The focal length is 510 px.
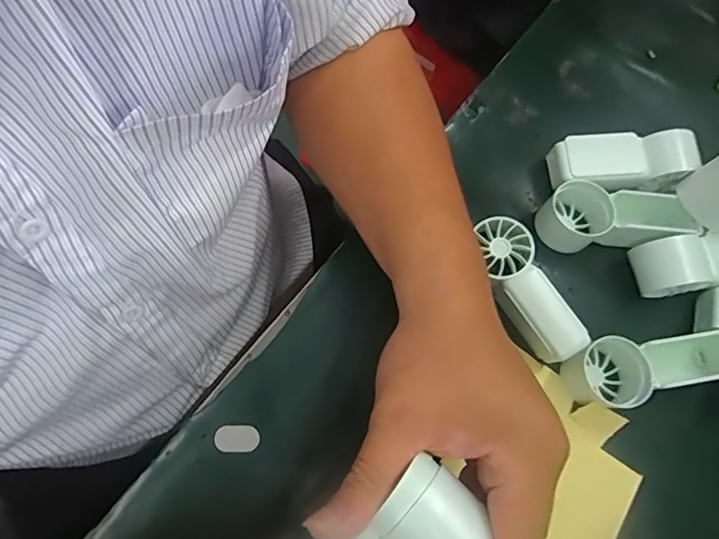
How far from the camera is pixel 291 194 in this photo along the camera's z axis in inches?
18.95

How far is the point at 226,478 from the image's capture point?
29.6cm

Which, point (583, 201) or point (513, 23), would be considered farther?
point (513, 23)

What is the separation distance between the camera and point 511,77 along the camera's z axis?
39.8 centimetres

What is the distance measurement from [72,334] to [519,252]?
0.258 metres

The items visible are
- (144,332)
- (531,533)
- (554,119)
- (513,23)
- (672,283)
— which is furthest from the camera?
(513,23)

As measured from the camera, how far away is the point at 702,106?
1.348ft

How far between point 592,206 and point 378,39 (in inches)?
7.15

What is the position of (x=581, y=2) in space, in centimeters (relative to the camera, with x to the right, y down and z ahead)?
(18.5, -22.7, 43.7)

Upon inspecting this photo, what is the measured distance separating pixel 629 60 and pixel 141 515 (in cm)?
48.6

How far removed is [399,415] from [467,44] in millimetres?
524

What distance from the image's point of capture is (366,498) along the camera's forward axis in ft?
0.675

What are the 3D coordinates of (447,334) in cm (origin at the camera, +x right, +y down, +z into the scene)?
(3.8, 2.8, 22.9)

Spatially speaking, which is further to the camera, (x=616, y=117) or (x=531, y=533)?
(x=616, y=117)

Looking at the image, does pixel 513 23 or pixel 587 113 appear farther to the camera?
pixel 513 23

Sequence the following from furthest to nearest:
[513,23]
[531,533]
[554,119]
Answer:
1. [513,23]
2. [554,119]
3. [531,533]

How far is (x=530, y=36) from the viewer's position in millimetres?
415

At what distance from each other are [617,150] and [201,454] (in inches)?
13.07

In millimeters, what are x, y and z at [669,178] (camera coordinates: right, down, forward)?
(203, -61, 352)

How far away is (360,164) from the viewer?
282 millimetres

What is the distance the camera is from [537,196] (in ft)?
1.236

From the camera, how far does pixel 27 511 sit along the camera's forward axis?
0.469 m

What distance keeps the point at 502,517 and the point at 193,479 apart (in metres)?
0.181
